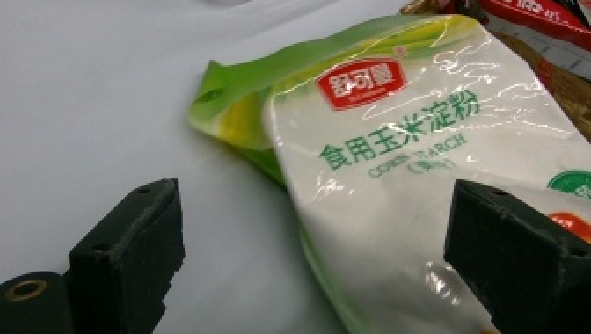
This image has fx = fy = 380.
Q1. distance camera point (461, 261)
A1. approx. 9.0 centimetres

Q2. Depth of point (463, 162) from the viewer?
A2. approx. 14.5 centimetres

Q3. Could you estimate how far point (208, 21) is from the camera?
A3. approx. 21.8 centimetres

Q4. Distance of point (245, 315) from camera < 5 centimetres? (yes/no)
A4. no

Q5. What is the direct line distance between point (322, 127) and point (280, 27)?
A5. approx. 11.1 centimetres

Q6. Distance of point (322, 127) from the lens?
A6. approx. 14.5 centimetres

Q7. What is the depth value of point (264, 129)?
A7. approx. 14.6 centimetres

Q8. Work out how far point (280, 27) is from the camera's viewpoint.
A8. approx. 22.9 centimetres

